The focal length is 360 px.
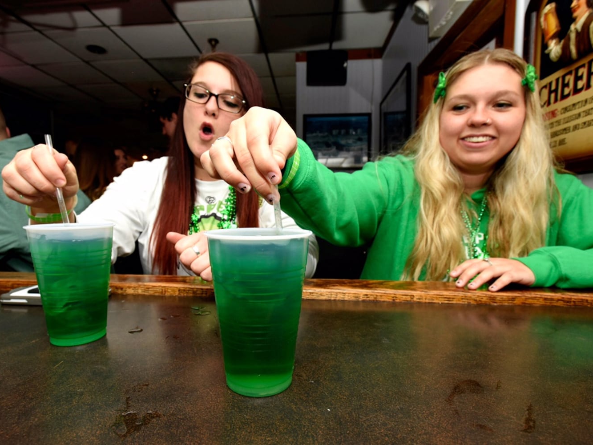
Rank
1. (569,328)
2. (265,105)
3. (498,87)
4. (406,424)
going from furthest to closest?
(265,105)
(498,87)
(569,328)
(406,424)

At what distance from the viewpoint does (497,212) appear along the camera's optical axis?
1173 millimetres

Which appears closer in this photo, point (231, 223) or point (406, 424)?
point (406, 424)

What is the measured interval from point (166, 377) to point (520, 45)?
1837 mm

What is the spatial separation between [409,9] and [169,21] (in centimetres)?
230

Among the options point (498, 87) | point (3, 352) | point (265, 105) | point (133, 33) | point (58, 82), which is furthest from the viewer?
point (58, 82)

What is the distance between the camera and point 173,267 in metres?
1.21

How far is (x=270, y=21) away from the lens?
357 cm

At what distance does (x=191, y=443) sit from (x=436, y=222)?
1.01 metres

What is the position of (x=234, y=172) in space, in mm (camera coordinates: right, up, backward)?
(-85, 68, -488)

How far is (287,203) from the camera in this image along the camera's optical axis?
2.83ft

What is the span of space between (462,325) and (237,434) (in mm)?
430

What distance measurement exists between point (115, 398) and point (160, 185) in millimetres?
1083

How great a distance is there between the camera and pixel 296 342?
466mm

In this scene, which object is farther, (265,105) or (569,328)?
(265,105)

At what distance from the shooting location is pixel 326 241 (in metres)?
1.23

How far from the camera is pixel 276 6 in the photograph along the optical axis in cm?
328

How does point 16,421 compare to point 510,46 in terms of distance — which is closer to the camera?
point 16,421

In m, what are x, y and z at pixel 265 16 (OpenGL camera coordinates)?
(-0.30, 2.00, -3.47)

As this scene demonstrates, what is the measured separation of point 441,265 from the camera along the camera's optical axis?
1.10 metres

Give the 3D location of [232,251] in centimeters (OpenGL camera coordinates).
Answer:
(-7, -3, -37)

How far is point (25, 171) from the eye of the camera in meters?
0.64

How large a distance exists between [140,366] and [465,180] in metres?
1.20
